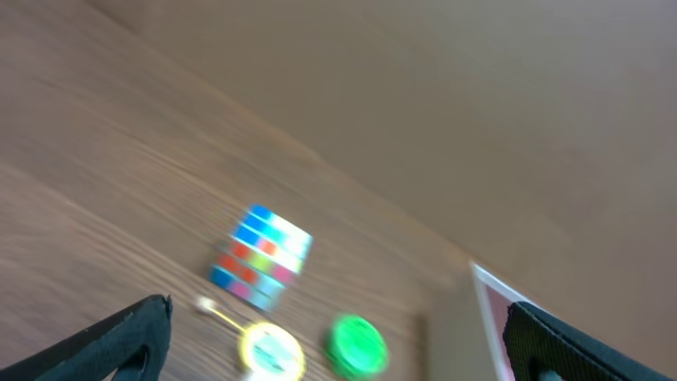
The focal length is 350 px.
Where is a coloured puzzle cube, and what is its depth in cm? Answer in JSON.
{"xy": [261, 259], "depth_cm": 27.3}
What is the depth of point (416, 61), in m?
0.53
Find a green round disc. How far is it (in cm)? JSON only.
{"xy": [355, 348], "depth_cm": 29.6}
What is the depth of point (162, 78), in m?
0.52
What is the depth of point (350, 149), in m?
0.61
